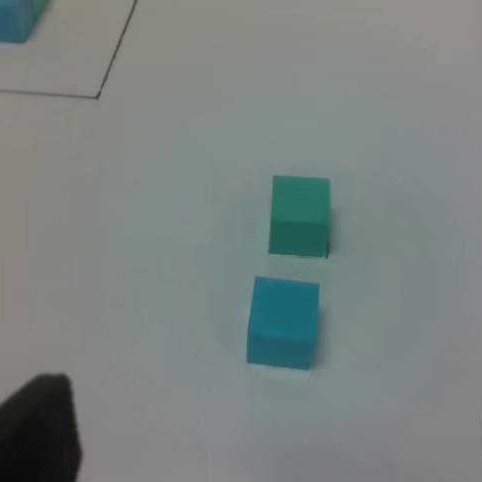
**Question:** How far forward of the tool tip is the small plain blue cube at pixel <284, 315>, along the tool axis? Use a full sentence.
**Answer:** The along-axis distance from the fingertips to the small plain blue cube at pixel <284, 315> works out to 21.6 cm.

**Question:** Please say distance from gripper finger tip until the teal-green cube at pixel <299, 225>. Use a full sentence.
**Answer:** Measured at the fingertips, my distance to the teal-green cube at pixel <299, 225> is 29.3 cm.

**Question:** How far is the small plain blue cube at pixel <284, 315> displaced sideways from the gripper fingers? Use a full sentence.
**Answer:** Measured left/right from the fingertips, the small plain blue cube at pixel <284, 315> sits 2.1 cm to the right.

